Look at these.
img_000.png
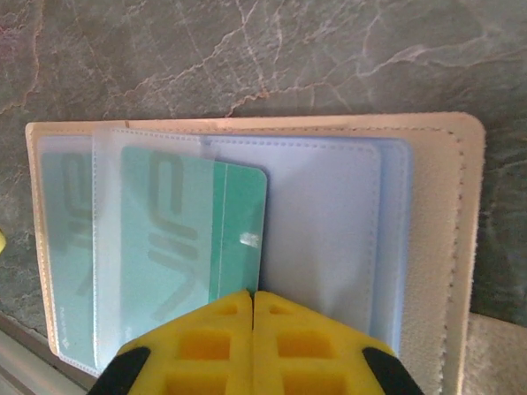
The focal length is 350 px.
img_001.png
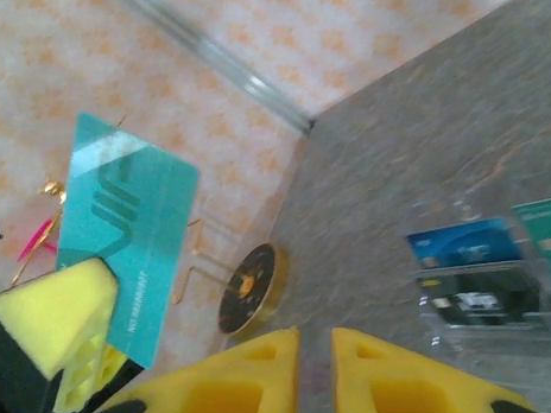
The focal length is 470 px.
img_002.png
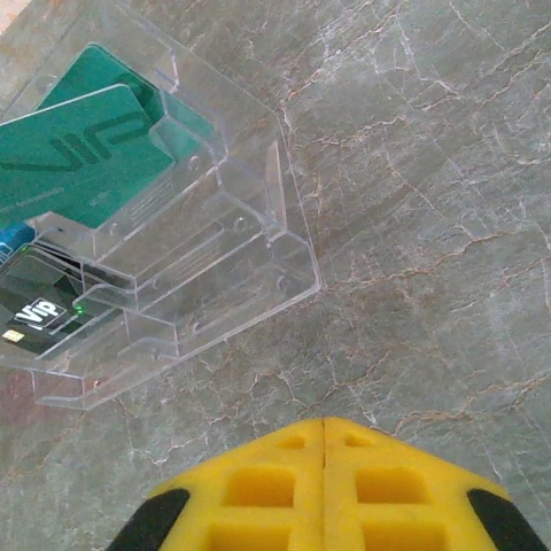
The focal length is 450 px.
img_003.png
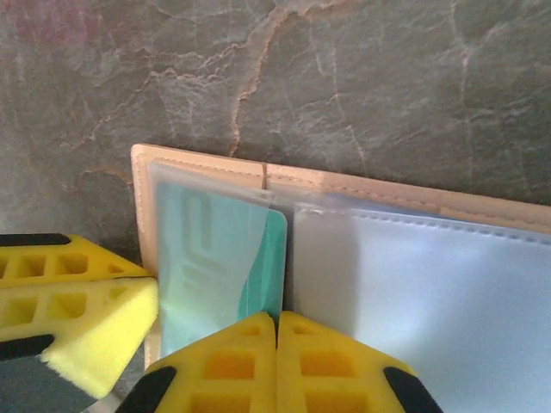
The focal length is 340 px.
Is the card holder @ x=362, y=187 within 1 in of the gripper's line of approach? no
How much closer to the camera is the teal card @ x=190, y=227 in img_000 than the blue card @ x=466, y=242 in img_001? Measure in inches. 8.7 in
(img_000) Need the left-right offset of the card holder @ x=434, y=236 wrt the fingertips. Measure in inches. right: 1.4 in
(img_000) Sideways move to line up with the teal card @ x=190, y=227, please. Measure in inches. left: 0.8 in
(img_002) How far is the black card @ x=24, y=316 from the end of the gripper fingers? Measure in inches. 8.8 in
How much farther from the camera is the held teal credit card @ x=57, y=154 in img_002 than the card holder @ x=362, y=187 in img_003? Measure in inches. 3.4 in
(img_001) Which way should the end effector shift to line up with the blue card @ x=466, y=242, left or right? right
